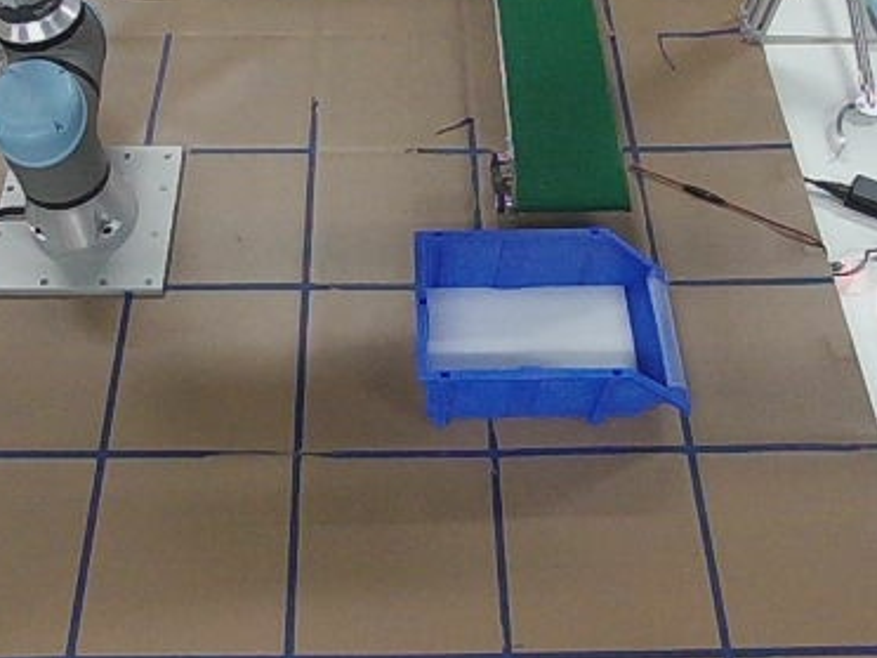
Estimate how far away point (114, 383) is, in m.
1.115
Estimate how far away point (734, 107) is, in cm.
133.6
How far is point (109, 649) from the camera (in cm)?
95.4
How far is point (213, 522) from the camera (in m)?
1.022
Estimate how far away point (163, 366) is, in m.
1.122
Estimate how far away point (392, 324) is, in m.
1.151
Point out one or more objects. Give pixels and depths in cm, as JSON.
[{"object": "white foam pad right bin", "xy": [465, 326], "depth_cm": 111.3}, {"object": "reacher grabber tool", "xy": [868, 102], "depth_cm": 142.5}, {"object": "black power adapter", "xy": [873, 196], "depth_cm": 132.3}, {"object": "green conveyor belt", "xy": [564, 145], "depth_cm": 121.1}, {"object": "red black conveyor wire", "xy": [696, 192], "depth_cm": 125.3}]
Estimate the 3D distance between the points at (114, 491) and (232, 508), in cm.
14.5
